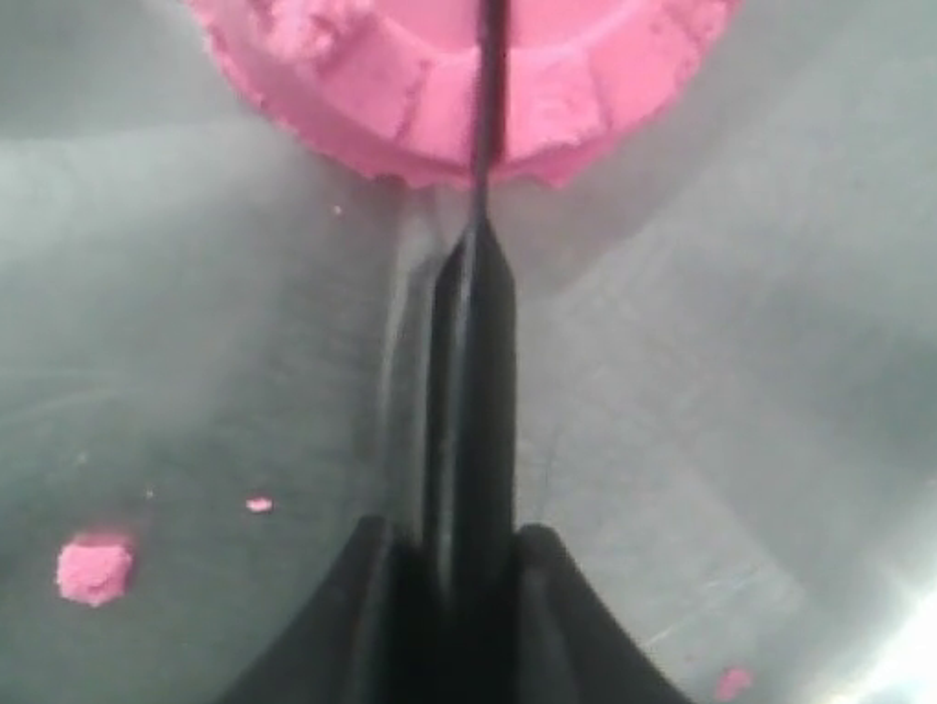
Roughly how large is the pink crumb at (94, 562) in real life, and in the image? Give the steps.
Physical size ≈ 1.0 cm
Edges: (94, 533), (94, 605)
Size in pixels = 605 - 533 = 72 px
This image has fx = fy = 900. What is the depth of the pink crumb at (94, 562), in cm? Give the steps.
Distance from the camera = focal length × physical size / size in pixels = 900 × 1.0 / 72 = 12.5 cm
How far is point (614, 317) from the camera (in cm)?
13.5
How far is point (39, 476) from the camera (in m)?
0.125
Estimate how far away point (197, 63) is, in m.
0.120
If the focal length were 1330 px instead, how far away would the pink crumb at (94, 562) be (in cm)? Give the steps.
Distance from the camera = focal length × physical size / size in pixels = 1330 × 1.0 / 72 = 18.5 cm
